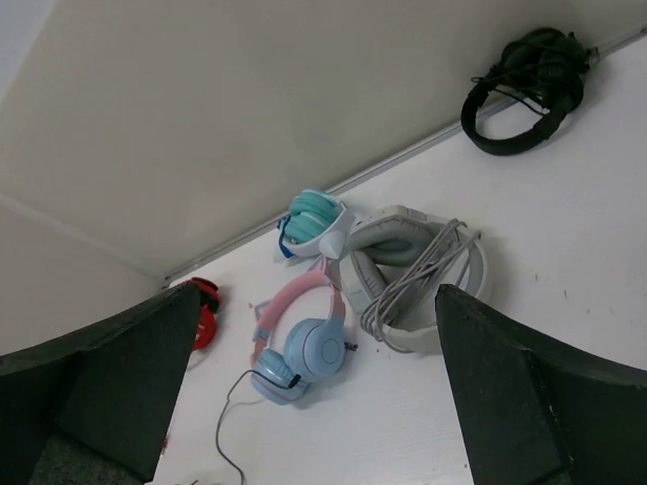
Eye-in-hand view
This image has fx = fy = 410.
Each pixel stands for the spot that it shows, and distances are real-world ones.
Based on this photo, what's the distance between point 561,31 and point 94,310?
Straight line: 1.054 m.

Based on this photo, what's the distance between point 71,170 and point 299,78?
Straight line: 0.506 m.

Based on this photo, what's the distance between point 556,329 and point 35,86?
Straight line: 0.824 m.

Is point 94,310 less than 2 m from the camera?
yep

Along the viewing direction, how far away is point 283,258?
It's 0.770 m away.

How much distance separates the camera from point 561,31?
Its depth is about 0.567 m.

